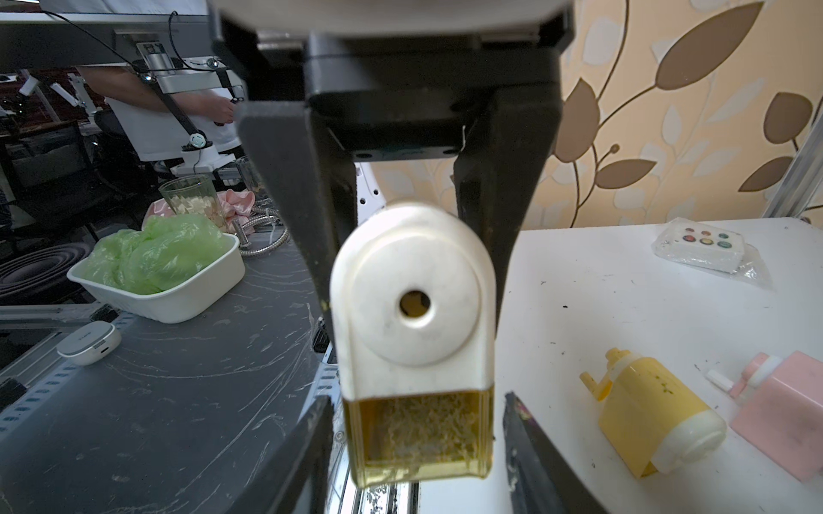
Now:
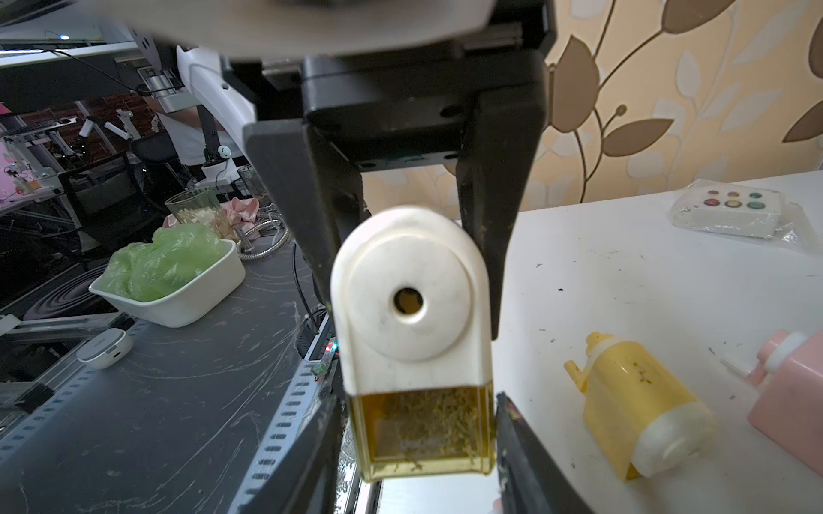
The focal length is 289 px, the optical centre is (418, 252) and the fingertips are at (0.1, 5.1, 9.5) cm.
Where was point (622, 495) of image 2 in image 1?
[635, 491]
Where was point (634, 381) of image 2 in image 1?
[658, 391]
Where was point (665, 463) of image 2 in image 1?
[682, 461]
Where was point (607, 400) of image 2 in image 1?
[632, 408]
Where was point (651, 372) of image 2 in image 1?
[671, 384]
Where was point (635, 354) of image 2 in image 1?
[655, 368]
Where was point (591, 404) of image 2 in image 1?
[610, 410]
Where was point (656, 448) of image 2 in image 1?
[677, 449]
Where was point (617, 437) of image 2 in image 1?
[637, 439]
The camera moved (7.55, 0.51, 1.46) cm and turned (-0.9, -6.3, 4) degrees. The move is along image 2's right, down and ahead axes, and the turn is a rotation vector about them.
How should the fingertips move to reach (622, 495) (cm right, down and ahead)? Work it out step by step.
Match in image 1: (635, 491)
Lens distortion: small
With the camera's turn undone = (635, 491) rotated by (0.9, 6.3, -4) degrees = (704, 489)
Disparity in x = 704 - 622 = 82 px
Pixels from centre = 704 - 418 = 286 px
Depth = (focal length * move right - pixels from centre * move ahead) / disparity = (289 * 7.55 - 286 * 1.46) / 82 = (2181.95 - 417.56) / 82 = 1764.39 / 82 = 21.5 cm
Right of the camera ≈ 15.2 cm
Down from the camera ≈ 17.0 cm
From the fingertips = (right, down, depth) - fingertips = (15.2, 17.0, 21.5) - (0.1, 5.1, 9.5) = (15.1, 11.9, 12.0) cm
Would the fingertips close on that exact spot? no
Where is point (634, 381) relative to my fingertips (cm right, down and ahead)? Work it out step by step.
Match in image 1: (658, 391)
Lens distortion: small
With the camera's turn undone = (658, 391) rotated by (0.9, 6.3, -4) degrees = (726, 380)
Disparity in x = 726 - 634 = 92 px
Pixels from centre = 726 - 418 = 308 px
Depth = (focal length * move right - pixels from centre * move ahead) / disparity = (289 * 7.55 - 308 * 1.46) / 92 = (2181.95 - 449.68) / 92 = 1732.27 / 92 = 18.8 cm
Right of the camera ≈ 14.1 cm
Down from the camera ≈ 7.8 cm
From the fingertips = (right, down, depth) - fingertips = (14.1, 7.8, 18.8) - (0.1, 5.1, 9.5) = (14.0, 2.7, 9.3) cm
Would the fingertips close on that exact spot? no
